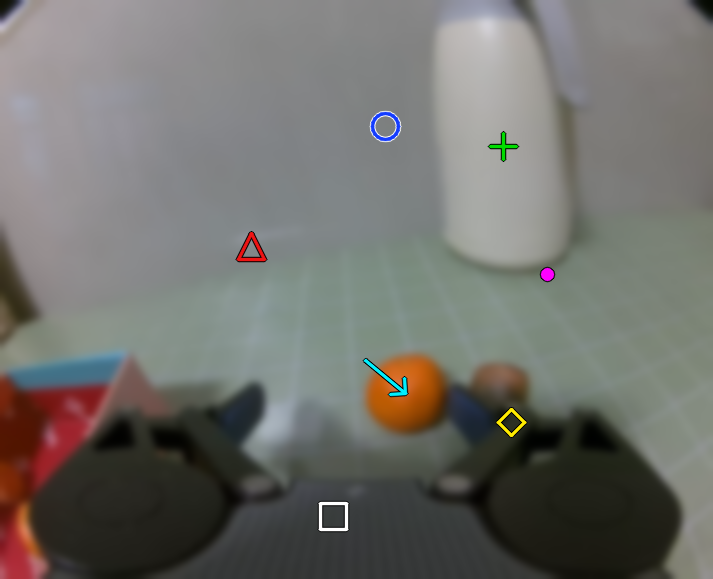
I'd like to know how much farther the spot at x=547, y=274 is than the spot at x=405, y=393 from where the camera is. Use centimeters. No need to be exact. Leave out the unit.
11
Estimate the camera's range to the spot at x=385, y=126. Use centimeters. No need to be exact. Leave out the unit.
30
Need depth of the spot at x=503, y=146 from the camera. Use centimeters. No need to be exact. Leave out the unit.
20
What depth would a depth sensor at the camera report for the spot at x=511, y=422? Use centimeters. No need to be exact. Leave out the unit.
8
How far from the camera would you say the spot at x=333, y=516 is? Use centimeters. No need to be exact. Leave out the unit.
5
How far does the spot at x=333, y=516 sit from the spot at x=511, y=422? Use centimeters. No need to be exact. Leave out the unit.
6
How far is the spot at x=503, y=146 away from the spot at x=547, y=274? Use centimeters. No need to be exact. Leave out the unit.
11
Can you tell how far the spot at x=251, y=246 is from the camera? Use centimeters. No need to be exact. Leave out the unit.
37
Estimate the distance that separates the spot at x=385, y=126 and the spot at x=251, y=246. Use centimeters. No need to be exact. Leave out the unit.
20
